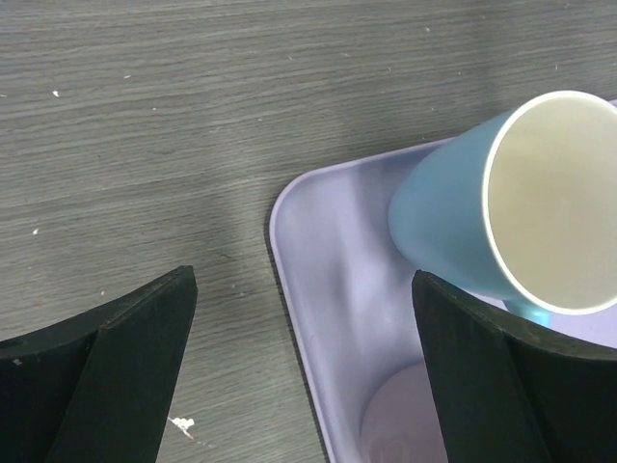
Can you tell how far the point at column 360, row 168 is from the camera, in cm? 22.8cm
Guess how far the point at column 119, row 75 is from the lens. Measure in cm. 20.2cm
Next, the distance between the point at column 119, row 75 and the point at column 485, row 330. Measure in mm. 213mm
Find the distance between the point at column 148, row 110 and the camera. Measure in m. 0.205m
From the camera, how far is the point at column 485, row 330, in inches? 3.5in
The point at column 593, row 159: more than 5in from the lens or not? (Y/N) Y
